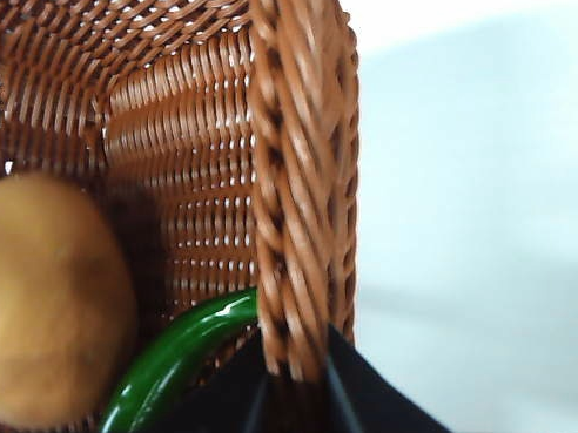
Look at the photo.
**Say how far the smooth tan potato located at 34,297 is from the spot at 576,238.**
Close to 23.4 cm.

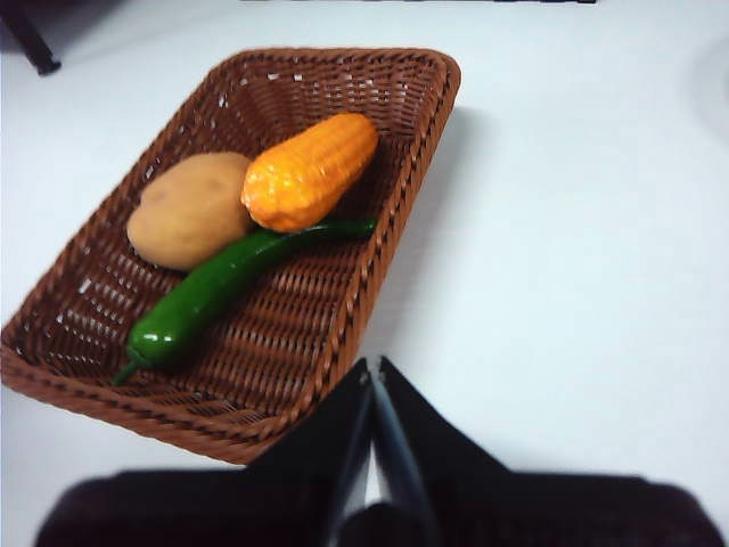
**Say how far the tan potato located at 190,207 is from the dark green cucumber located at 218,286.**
Close to 4.9 cm.

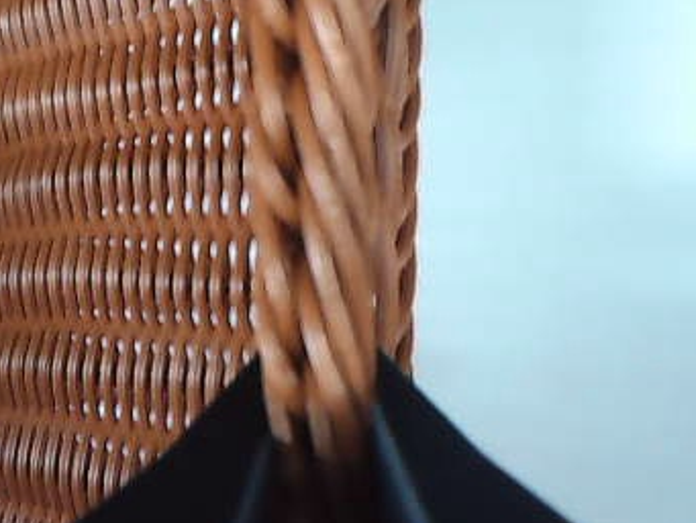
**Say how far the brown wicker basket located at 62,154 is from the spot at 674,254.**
Close to 19.5 cm.

